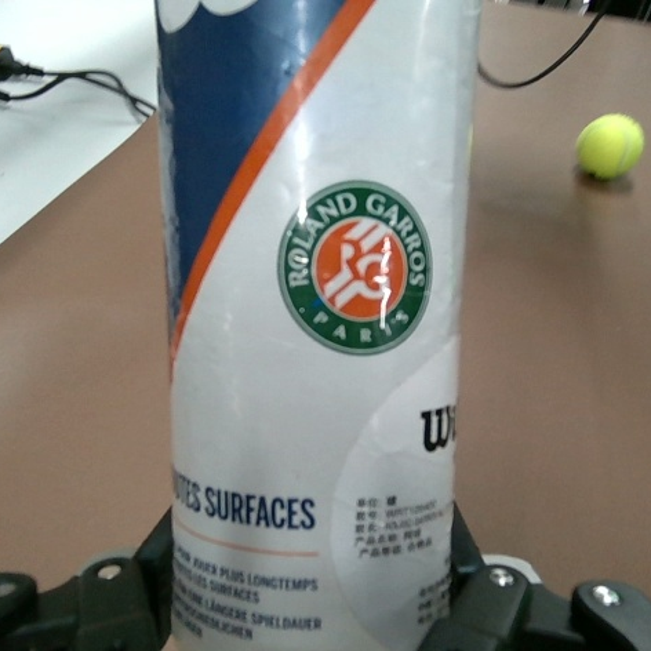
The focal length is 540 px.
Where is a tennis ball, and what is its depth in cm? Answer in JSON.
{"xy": [611, 141], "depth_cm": 58.5}
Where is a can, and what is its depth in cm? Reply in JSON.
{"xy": [316, 117], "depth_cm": 9.1}
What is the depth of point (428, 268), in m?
0.102
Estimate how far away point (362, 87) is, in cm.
9.2
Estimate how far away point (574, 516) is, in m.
0.331
